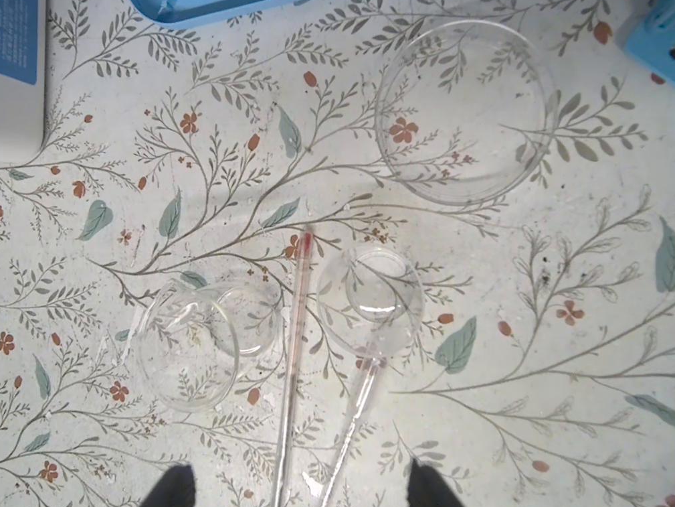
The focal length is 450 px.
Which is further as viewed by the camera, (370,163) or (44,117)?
(44,117)

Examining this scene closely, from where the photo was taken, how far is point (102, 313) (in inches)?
12.13

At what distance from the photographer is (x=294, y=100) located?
27.2 centimetres

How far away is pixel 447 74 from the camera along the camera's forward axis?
0.832 feet

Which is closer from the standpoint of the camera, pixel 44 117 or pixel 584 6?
pixel 584 6

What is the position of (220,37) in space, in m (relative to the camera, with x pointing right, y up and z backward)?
(-0.076, 0.130, -0.278)

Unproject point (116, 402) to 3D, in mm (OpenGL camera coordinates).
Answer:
(-157, -98, -310)

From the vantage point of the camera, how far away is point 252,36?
0.274 m

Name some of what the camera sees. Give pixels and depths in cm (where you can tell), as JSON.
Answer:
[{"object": "clear dish", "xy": [463, 112]}, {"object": "small beaker", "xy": [193, 348]}, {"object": "thin glass rod", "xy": [290, 390]}, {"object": "round flask", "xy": [370, 303], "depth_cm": 27.1}]

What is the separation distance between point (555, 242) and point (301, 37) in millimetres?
182

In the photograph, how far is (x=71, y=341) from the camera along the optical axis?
31.5 cm

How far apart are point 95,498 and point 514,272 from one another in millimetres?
319

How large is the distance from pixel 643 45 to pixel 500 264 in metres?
0.120

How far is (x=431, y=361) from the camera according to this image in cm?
26.6

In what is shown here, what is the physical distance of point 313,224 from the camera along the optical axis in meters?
0.274

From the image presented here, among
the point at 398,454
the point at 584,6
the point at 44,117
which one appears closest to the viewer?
the point at 584,6

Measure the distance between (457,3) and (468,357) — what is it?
185 millimetres

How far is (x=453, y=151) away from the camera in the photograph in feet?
0.839
